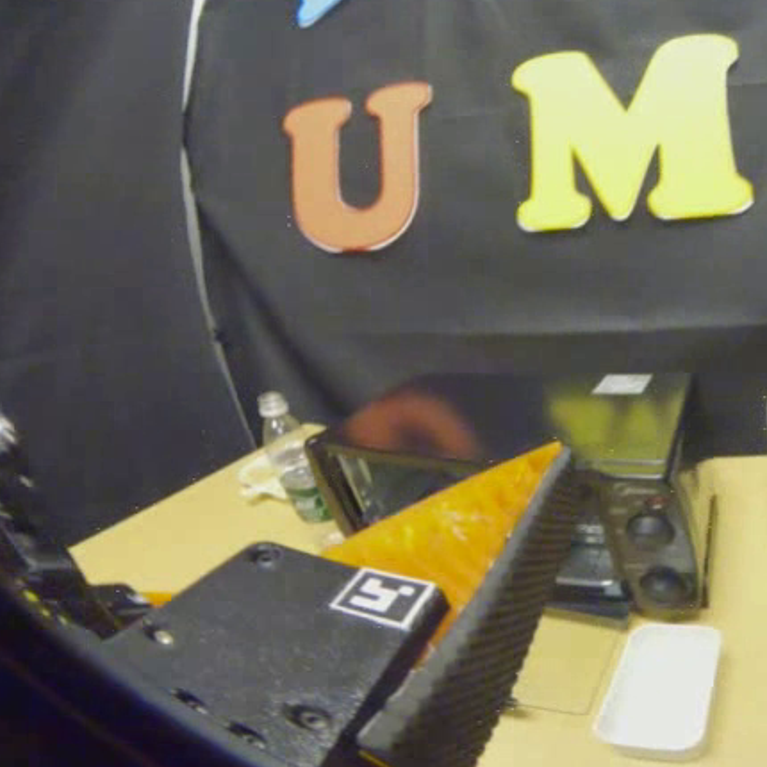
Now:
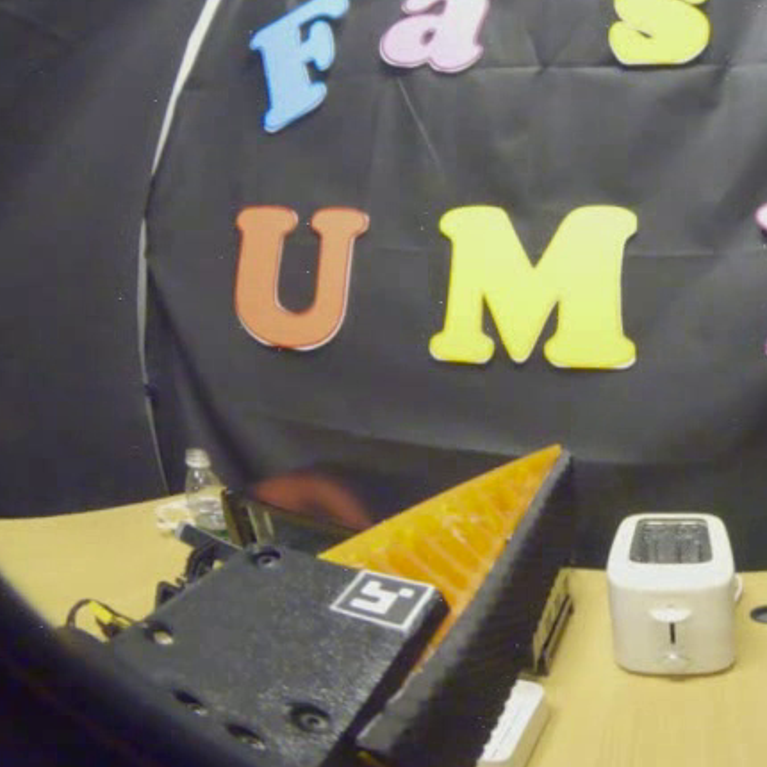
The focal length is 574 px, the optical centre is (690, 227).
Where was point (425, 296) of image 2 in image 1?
[506, 162]
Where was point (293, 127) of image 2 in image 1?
[330, 15]
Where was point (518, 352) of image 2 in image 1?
[619, 208]
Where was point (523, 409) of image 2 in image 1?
[632, 274]
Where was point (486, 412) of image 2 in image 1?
[590, 285]
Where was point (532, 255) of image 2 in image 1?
[623, 98]
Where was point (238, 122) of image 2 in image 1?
[269, 26]
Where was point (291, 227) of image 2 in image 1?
[345, 117]
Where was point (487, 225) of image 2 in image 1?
[567, 72]
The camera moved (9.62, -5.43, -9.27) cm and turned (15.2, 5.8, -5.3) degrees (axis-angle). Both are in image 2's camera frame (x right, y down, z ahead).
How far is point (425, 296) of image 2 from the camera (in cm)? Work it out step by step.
In image 1: (506, 162)
Lens distortion: too large to triangulate
Estimated depth ≈ 91.3 cm
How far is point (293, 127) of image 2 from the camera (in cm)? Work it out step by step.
In image 1: (330, 15)
Lens distortion: too large to triangulate
Estimated depth ≈ 92.8 cm
